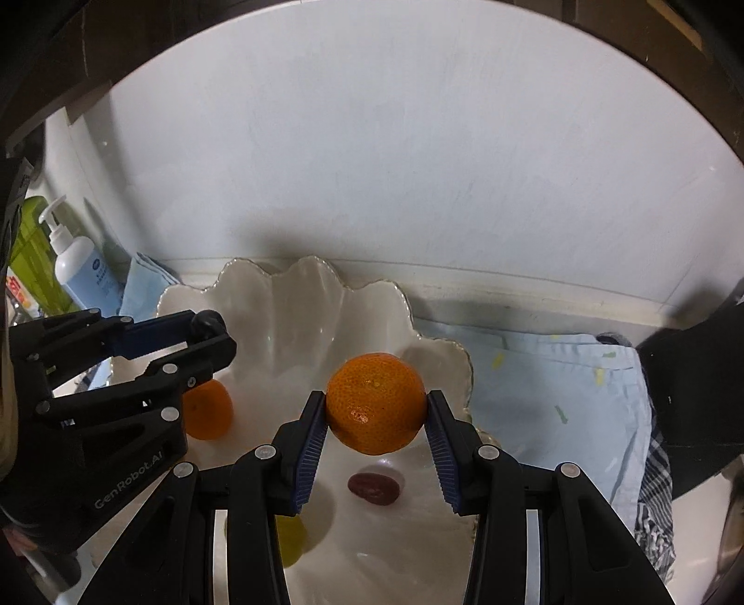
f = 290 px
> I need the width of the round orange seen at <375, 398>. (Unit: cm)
4.0
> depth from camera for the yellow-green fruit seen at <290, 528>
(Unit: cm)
12.4
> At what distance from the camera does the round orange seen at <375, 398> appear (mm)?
105
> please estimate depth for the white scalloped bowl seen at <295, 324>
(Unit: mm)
211
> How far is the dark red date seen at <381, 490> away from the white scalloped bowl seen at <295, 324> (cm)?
13.2
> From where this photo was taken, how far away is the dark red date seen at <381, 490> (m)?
0.151
